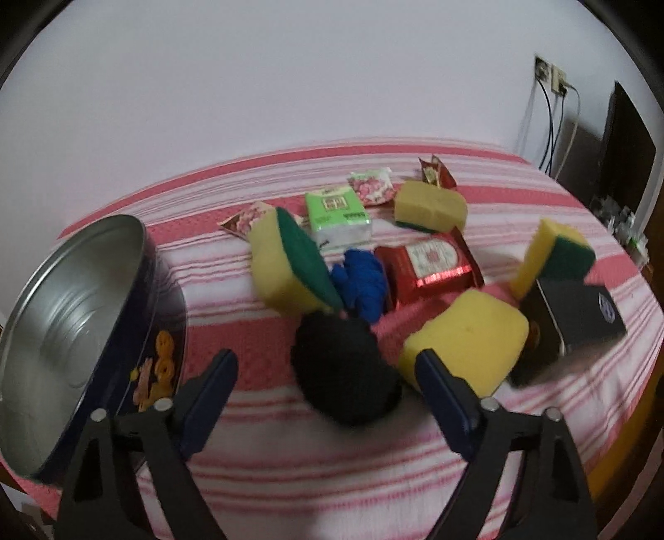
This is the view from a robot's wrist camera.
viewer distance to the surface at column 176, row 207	11.2 inches
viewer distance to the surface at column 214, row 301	6.9 inches
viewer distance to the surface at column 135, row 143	12.4 inches
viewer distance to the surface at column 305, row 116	14.9 inches
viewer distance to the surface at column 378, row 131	16.6 inches
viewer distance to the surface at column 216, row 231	9.1 inches
